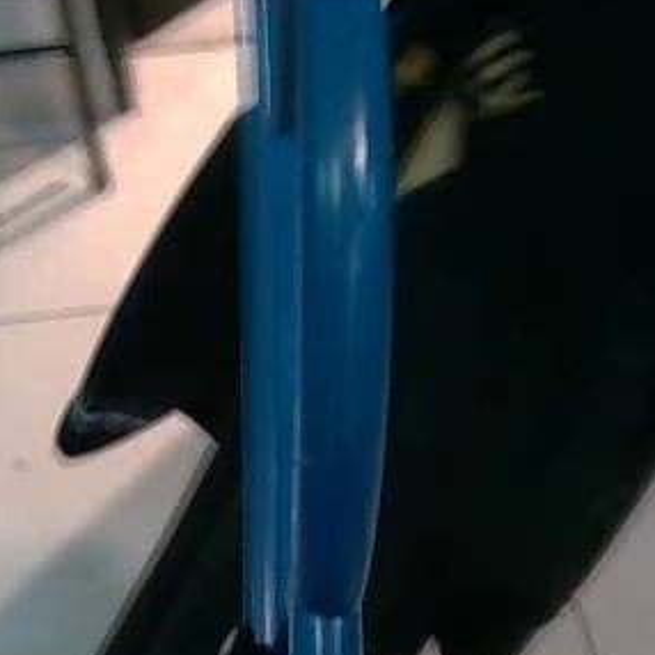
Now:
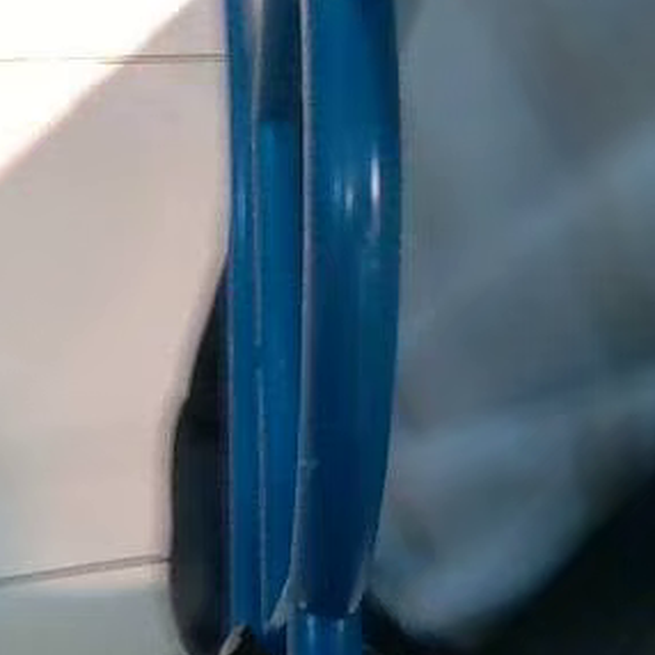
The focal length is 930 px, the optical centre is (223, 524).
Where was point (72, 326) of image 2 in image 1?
hidden
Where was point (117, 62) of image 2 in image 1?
hidden
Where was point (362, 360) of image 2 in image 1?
on the gripper
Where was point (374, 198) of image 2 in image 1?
on the gripper
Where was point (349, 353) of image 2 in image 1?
on the gripper
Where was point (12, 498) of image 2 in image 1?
out of view
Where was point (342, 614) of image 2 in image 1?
on the gripper
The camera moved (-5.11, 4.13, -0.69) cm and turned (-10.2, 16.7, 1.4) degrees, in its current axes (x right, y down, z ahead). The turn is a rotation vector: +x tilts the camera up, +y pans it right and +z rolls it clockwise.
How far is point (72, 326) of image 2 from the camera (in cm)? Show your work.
In image 1: hidden, so can't triangulate
Depth: about 80.1 cm
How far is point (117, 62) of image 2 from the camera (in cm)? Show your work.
In image 1: hidden, so can't triangulate
Depth: about 88.3 cm
